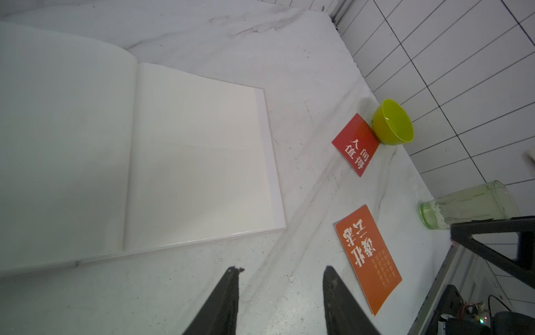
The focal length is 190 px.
Operator: Is the red card at (355, 142) less than 20 centimetres from where the fingers end?
Robot: No
